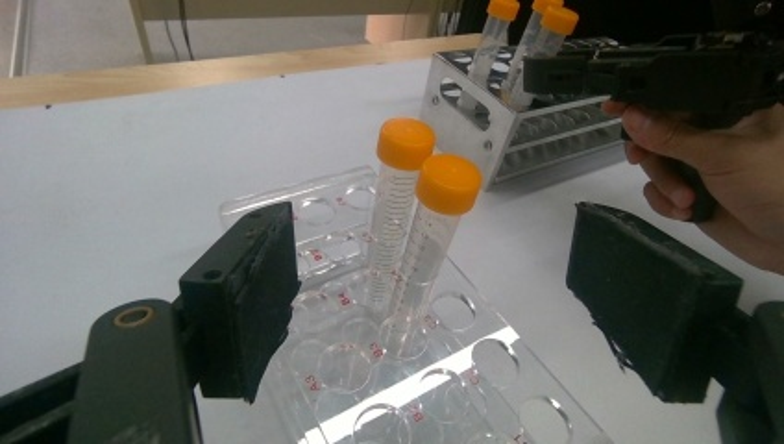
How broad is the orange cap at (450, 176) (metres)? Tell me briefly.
To grasp the orange cap at (450, 176), the gripper must open about 0.019 metres.
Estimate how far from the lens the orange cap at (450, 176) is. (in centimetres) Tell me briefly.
The z-distance from the camera to the orange cap at (450, 176) is 13.2 centimetres.
